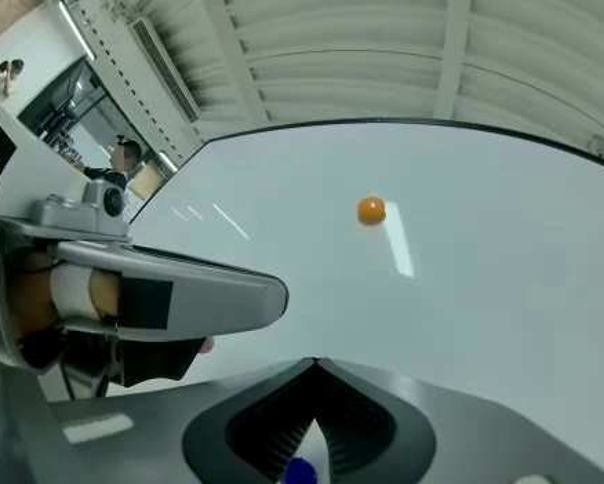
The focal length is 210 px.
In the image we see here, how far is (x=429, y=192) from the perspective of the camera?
20.3cm

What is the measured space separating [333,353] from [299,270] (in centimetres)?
8.7

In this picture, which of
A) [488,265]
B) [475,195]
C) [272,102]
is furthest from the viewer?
[272,102]

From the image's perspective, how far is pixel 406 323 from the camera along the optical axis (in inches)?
5.46

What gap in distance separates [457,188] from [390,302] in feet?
0.50

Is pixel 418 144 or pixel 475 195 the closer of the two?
pixel 475 195

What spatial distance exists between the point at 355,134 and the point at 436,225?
236 millimetres

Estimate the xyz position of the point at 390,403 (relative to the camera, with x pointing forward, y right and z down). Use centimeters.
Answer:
(5.9, 3.1, 5.8)

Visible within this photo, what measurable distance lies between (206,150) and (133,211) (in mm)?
5219

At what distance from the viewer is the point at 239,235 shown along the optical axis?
283mm

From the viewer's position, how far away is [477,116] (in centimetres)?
96.4

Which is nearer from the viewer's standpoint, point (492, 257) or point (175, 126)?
point (492, 257)

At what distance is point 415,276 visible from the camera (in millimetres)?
157

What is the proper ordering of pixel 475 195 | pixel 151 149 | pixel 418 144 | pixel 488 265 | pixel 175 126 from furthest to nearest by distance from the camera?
pixel 151 149, pixel 175 126, pixel 418 144, pixel 475 195, pixel 488 265

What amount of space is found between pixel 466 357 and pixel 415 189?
17.7cm

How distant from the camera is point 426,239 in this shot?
6.81 inches

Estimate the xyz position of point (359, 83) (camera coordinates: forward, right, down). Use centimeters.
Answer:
(129.3, 38.9, -115.7)

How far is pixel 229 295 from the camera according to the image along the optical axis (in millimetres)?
82

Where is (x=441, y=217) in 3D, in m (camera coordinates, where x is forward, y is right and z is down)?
(0.180, 0.137, -0.027)

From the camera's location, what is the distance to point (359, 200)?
0.772 feet

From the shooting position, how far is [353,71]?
4.048 ft

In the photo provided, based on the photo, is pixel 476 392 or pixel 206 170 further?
pixel 206 170

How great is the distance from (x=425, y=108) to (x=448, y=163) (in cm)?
140.5
